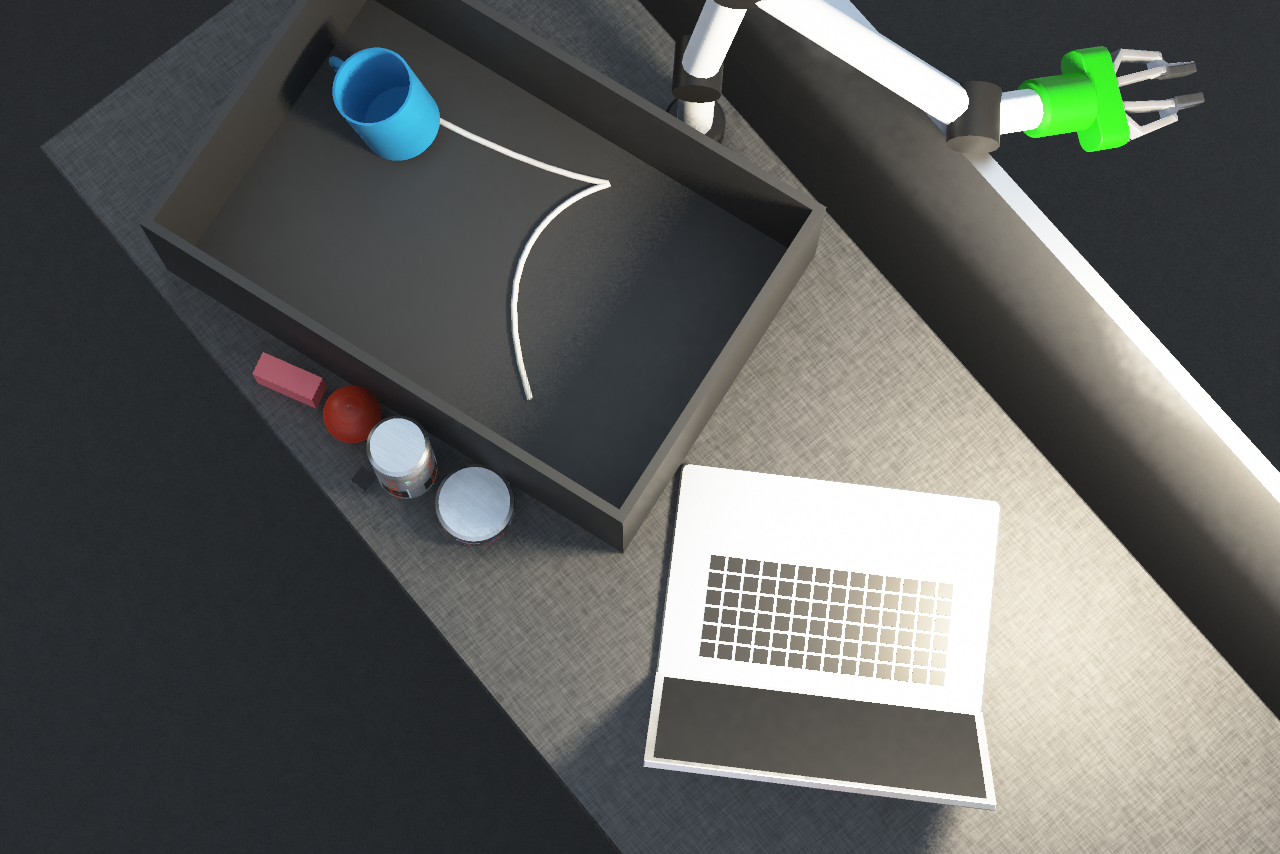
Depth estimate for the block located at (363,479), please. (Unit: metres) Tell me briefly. Depth: 2.78 m.
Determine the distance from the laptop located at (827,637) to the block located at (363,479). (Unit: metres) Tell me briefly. Close to 0.53 m.
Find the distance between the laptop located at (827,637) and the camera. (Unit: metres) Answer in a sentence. Its depth is about 2.74 m.
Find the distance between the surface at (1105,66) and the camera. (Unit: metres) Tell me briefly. 2.57 m.
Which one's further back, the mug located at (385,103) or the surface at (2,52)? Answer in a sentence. The surface at (2,52) is more distant.
